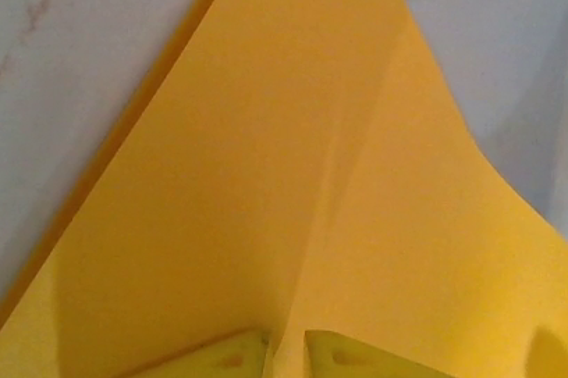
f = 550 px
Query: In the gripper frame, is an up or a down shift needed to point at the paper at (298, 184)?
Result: To aim directly at the paper at (298, 184), the end effector must shift, in its own frame, up.
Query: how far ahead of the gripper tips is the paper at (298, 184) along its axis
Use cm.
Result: To be level with the paper at (298, 184), the gripper must still advance 1.6 cm.
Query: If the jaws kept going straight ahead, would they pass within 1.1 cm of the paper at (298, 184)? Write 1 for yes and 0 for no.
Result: 0
